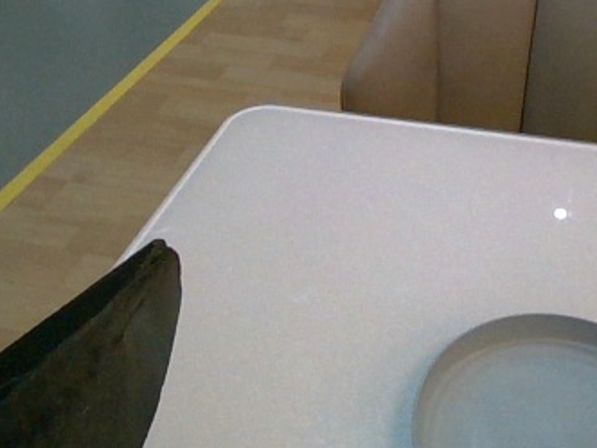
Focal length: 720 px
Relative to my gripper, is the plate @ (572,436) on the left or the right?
Right

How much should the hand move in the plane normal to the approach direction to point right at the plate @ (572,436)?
Right 4.1 inches, down 13.9 inches

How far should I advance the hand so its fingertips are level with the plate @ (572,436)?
Around 9.0 inches

